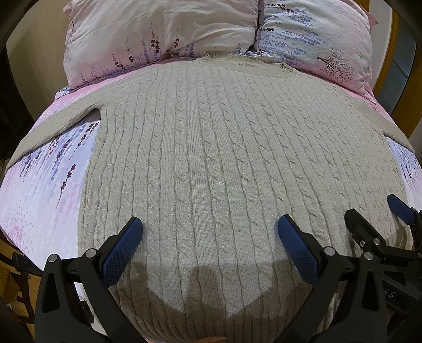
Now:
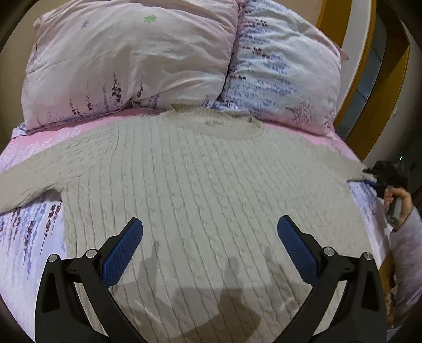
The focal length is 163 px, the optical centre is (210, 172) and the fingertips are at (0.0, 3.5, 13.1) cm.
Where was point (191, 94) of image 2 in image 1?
[223, 41]
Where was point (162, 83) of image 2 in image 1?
[195, 33]
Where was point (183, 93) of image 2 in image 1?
[216, 41]
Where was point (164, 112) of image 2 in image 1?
[200, 57]
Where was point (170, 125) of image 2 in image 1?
[205, 65]
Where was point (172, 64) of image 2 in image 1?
[202, 18]
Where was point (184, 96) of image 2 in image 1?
[217, 44]
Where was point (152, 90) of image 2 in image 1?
[187, 40]
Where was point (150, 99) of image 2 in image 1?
[187, 48]
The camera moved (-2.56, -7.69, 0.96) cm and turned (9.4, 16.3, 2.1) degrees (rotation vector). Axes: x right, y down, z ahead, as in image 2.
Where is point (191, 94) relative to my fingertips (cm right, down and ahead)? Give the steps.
In image 1: (223, 41)
Lens distortion: too large to triangulate
Depth ≈ 29.2 cm
Right of the camera ≈ -3.7 cm
Down from the camera ≈ -15.3 cm
From the fingertips = (right, down, depth) - fingertips = (-3.7, -15.3, 29.2) - (0.0, 3.5, 13.1) = (-3.7, -18.8, 16.1) cm
Between the fingers? no
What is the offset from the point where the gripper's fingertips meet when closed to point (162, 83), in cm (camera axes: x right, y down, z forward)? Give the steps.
In image 1: (195, 33)
Lens distortion: too large to triangulate
Depth ≈ 25.6 cm
Right of the camera ≈ -8.8 cm
Down from the camera ≈ -16.2 cm
From the fingertips = (right, down, depth) - fingertips = (-8.8, -16.2, 25.6) - (0.0, 3.5, 13.1) = (-8.8, -19.7, 12.5) cm
Between the fingers? no
